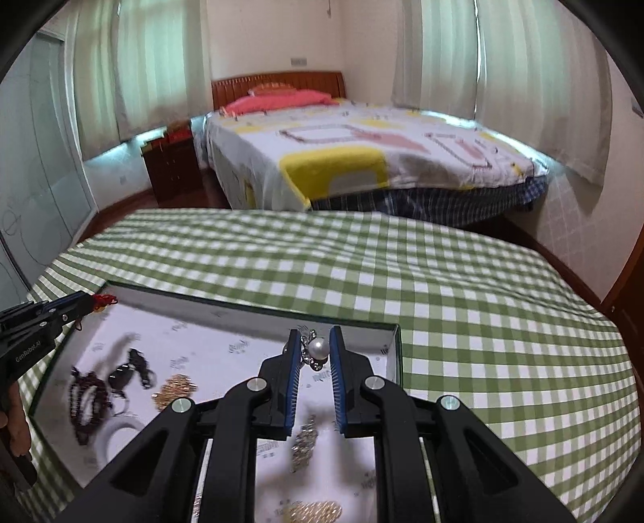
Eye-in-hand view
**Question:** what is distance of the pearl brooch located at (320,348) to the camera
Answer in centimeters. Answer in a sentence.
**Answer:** Relative to the camera, the pearl brooch located at (320,348) sits at a depth of 13.1 cm.

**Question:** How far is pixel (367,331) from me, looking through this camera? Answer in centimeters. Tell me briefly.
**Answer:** From the lens, pixel (367,331) is about 18.2 cm away.

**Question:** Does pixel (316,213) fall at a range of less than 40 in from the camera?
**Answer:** Yes

